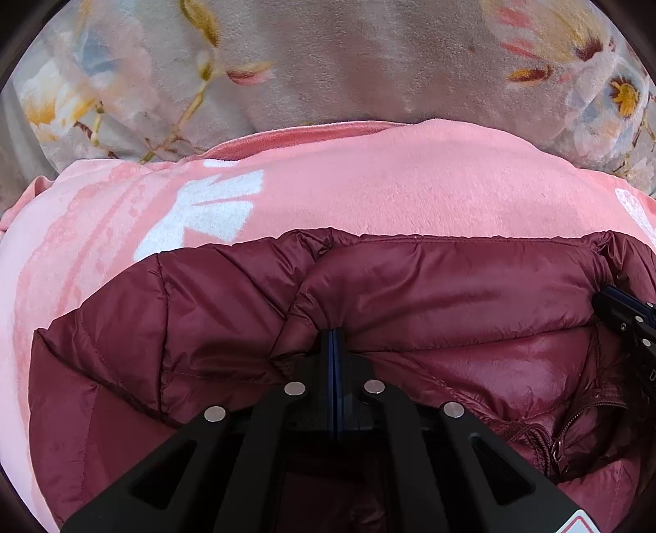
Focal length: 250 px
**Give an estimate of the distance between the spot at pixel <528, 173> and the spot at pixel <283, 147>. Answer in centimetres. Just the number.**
22.7

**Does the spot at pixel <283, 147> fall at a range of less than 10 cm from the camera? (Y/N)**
N

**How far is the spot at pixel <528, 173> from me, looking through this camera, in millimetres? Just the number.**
149

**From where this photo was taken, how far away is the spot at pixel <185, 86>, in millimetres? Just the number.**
163

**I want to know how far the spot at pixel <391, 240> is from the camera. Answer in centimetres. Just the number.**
11.5

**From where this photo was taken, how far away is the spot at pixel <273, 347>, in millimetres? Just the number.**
106

